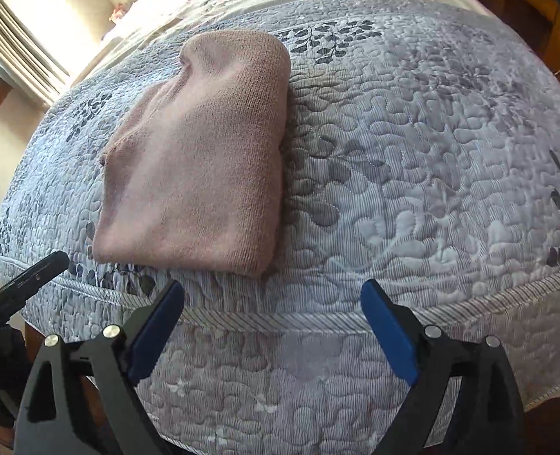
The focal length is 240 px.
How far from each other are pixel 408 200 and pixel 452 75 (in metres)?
0.214

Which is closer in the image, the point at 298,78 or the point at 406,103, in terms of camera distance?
the point at 406,103

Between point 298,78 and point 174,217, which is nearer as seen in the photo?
point 174,217

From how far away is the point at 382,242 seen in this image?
0.596ft

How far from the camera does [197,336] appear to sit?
0.202m

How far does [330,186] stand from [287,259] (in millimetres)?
74

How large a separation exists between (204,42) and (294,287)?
0.970ft

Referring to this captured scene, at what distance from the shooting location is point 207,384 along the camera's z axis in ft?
0.597

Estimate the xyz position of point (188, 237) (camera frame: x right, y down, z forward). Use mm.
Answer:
(-74, 9, 186)

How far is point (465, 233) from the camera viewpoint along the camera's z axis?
16.1 centimetres

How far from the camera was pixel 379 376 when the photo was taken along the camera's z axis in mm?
150

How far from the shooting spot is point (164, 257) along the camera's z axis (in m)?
0.190

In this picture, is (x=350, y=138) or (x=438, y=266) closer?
(x=438, y=266)

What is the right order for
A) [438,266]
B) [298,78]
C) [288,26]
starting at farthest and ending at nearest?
[288,26]
[298,78]
[438,266]

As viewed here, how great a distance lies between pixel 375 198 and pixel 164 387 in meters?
0.274

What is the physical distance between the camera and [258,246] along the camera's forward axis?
171 mm

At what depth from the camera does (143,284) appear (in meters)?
0.230

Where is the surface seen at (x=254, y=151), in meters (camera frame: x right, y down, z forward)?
(-0.019, -0.058, 0.177)

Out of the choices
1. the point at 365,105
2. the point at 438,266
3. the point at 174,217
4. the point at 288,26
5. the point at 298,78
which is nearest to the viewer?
the point at 438,266

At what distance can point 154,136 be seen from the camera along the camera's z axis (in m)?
0.227

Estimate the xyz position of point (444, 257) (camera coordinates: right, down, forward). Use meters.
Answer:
(0.133, 0.026, 0.161)

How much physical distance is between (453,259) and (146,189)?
11.31 inches

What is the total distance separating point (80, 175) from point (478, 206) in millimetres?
584
